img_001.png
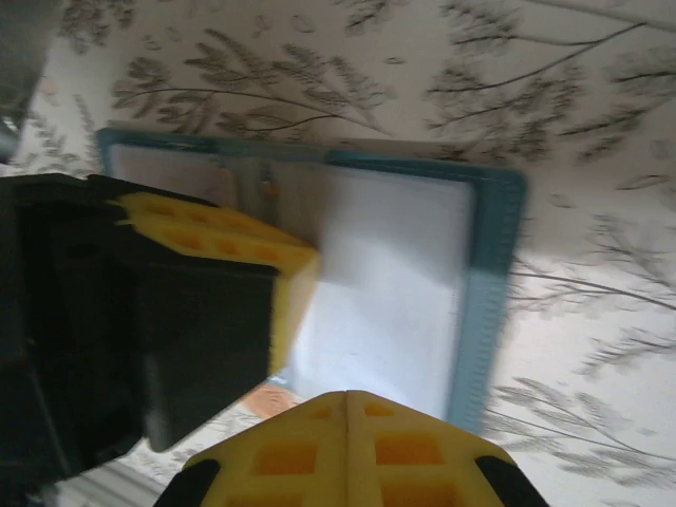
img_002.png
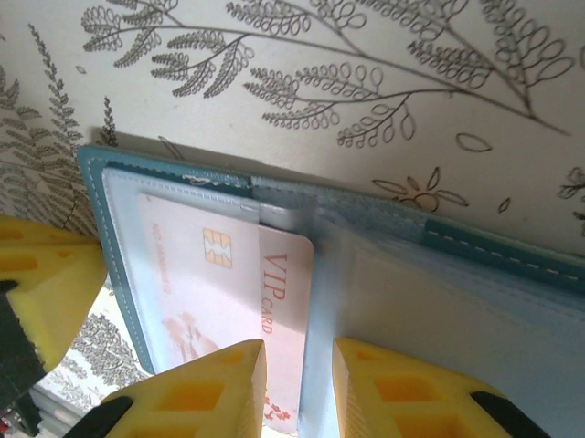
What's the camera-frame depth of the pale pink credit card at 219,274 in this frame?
approx. 10.5 centimetres

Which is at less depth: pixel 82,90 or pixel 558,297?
pixel 558,297

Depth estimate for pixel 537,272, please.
approx. 7.1 centimetres

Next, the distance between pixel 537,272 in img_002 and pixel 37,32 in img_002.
approx. 13.8 centimetres

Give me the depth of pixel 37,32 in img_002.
approx. 9.8 centimetres

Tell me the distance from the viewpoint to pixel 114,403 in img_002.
approx. 6.1 centimetres

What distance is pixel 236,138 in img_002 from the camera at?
approx. 8.9 centimetres

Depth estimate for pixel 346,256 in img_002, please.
approx. 8.5 centimetres

